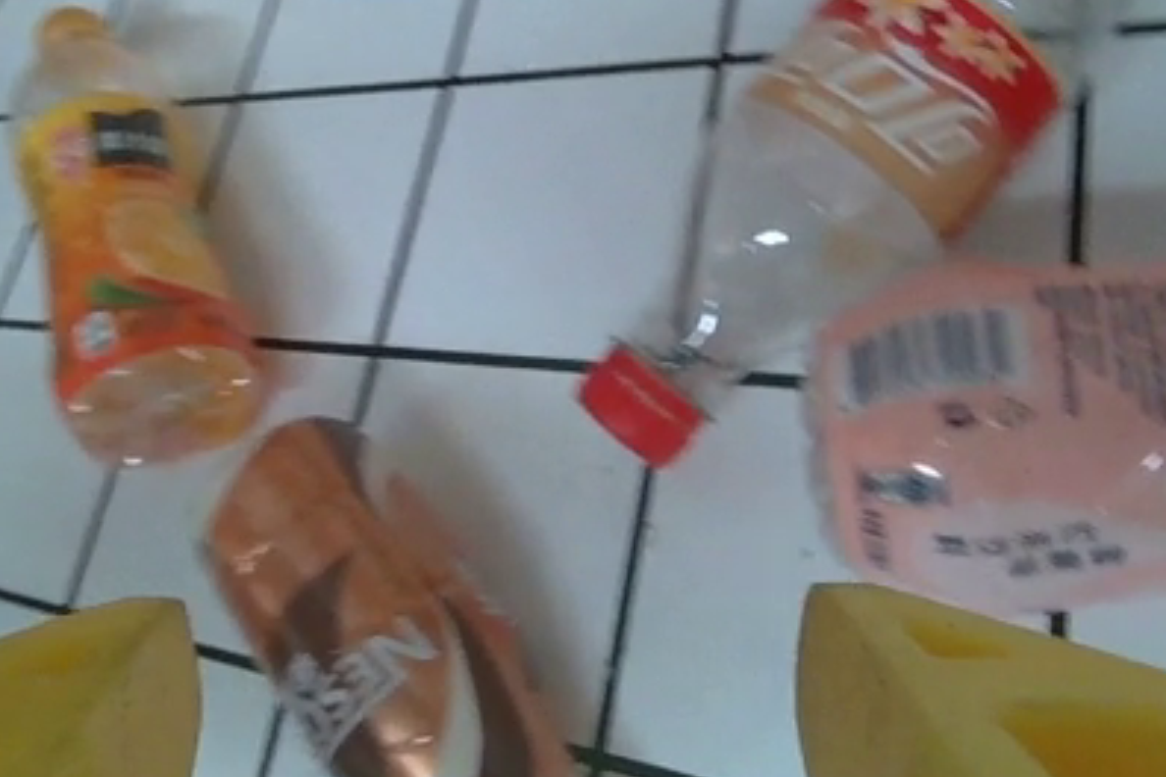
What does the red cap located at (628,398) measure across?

around 1.9 centimeters

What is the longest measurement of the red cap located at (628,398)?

around 2.8 centimeters

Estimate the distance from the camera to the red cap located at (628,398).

around 27.4 centimeters

